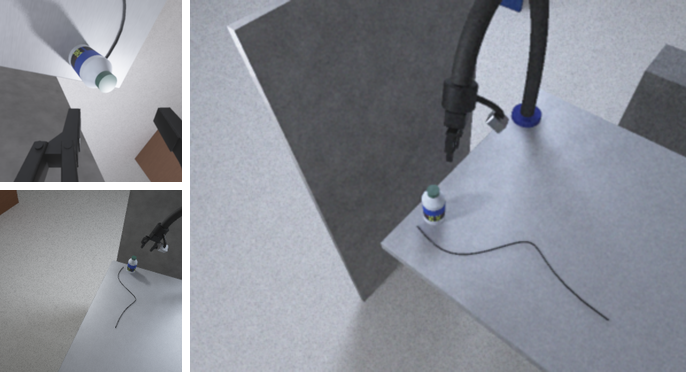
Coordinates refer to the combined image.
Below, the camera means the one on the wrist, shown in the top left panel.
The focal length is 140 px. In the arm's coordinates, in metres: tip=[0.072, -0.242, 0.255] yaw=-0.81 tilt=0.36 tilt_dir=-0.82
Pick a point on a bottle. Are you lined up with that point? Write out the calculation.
Bottle: at (92, 68)
Where the gripper would land: (58, 44)
Error right in the image ≈ 0.030 m
Error up in the image ≈ -0.018 m
Image right, in the arm's axes = (cos(yaw), sin(yaw)) = (cos(-0.81), sin(-0.81)) = (0.689, -0.724)
Image up, in the arm's axes = (-sin(yaw), cos(yaw)) = (0.724, 0.689)
Move = error right × image right + error up × image up = 0.030 × (0.689, -0.724) + (-0.018) × (0.724, 0.689) = (0.008, -0.034) m
Target = tip + move = (0.072, -0.242) + (0.008, -0.034) = (0.080, -0.276) m
Length of the move = √(0.008² + (-0.034)²) = 0.035 m
Lined up (within 0.02 m)? 0.035 ≥ 0.02, so no
